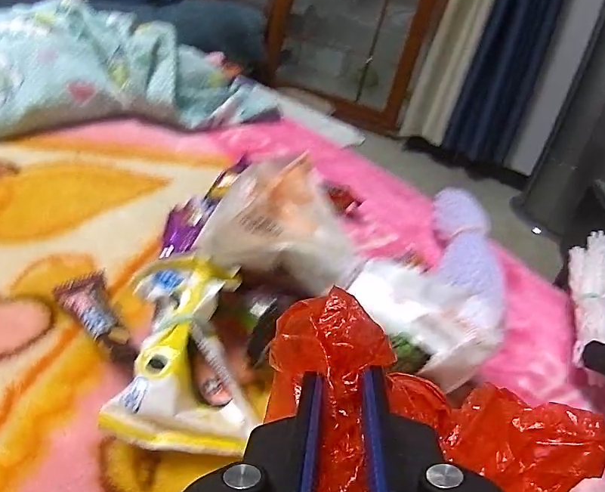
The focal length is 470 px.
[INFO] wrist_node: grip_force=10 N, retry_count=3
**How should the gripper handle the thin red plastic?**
Grip it gently and lift slowly so the thin plastic doesn't tear.

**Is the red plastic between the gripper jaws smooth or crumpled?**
Crumpled

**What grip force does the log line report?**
The log line reports a grip force of 10 N.

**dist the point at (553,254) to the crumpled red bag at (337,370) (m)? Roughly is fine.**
1.93m

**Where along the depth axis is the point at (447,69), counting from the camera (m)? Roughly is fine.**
About 1.99m.

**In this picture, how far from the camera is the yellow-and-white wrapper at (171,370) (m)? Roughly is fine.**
Maybe 0.19m.

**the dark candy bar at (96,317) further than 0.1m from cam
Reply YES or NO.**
YES.

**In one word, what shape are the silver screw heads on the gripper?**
Round

